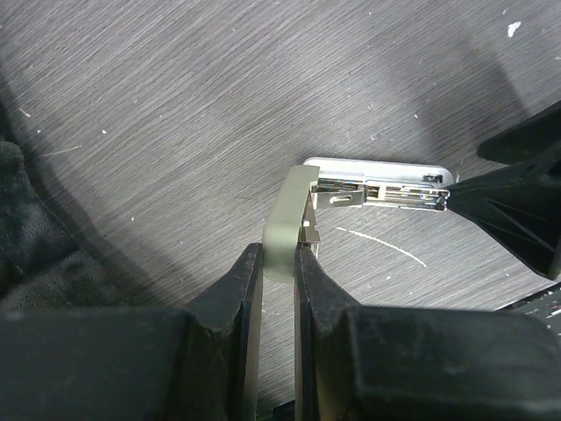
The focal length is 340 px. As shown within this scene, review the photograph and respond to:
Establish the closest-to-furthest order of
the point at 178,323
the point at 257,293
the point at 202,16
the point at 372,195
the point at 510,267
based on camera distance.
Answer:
1. the point at 178,323
2. the point at 257,293
3. the point at 372,195
4. the point at 202,16
5. the point at 510,267

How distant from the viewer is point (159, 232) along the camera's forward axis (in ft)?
0.948

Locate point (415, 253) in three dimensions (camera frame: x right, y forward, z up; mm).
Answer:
(108, 275, -33)

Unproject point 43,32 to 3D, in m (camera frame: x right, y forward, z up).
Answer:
(-0.180, 0.258, 0.136)

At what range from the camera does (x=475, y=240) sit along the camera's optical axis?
0.268 m

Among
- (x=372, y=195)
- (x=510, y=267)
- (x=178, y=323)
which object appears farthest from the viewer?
(x=510, y=267)

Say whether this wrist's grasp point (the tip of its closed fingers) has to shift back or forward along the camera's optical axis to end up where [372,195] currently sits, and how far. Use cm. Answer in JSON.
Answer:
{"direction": "forward", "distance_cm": 7.2}

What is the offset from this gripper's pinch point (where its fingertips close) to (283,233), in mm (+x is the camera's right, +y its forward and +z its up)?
(3, -7, 8)

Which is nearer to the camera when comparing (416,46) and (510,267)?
(416,46)

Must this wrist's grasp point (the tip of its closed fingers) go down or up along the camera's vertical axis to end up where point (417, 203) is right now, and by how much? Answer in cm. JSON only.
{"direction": "up", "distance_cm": 2.3}

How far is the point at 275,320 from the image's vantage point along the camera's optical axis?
0.299 m

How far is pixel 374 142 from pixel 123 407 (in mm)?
253

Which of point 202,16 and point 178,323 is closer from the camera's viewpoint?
point 178,323

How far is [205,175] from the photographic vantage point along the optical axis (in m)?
0.274

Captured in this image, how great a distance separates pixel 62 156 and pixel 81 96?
52 mm

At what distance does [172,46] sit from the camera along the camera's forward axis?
25.3 cm

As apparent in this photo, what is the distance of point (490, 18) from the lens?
232mm

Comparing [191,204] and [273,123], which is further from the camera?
[191,204]

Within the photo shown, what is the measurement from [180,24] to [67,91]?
0.104 metres

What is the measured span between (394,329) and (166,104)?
268 mm

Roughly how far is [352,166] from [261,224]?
8.5 centimetres

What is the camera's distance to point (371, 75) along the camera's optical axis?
0.247 m

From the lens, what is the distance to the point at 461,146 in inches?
9.94

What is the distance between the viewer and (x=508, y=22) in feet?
0.759

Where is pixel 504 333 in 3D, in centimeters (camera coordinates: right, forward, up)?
(2.2, 3.3, -1.2)

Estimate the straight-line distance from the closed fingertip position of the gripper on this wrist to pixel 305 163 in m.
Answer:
0.124
